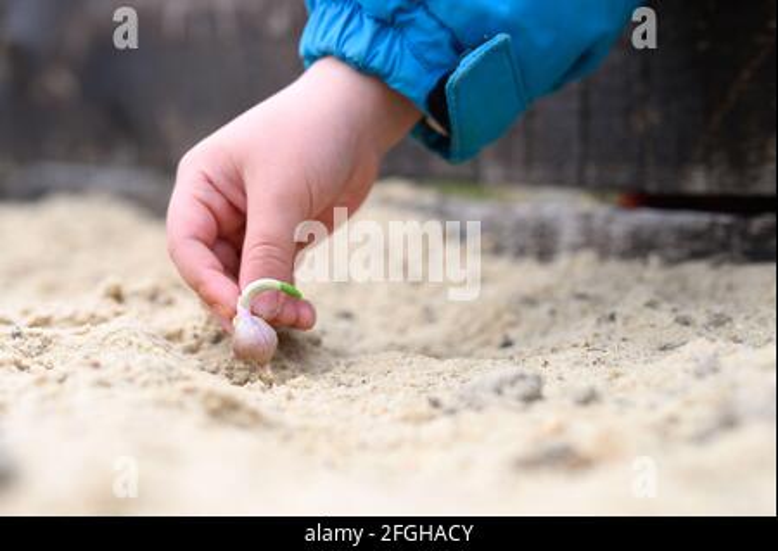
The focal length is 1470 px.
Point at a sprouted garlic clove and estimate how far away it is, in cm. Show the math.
Pixel: (255, 327)
Opposite edges: (248, 361), (268, 280)
Apparent size = sqrt((268 - 248)^2 + (361 - 280)^2) = 83 px
Actual size ≈ 2.7 cm
Distance from the camera = focal length * actual size / apparent size = 1470 * 2.7 / 83 = 47.8 cm
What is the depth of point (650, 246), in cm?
66.1
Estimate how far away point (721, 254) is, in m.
0.635
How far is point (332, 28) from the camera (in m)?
0.528
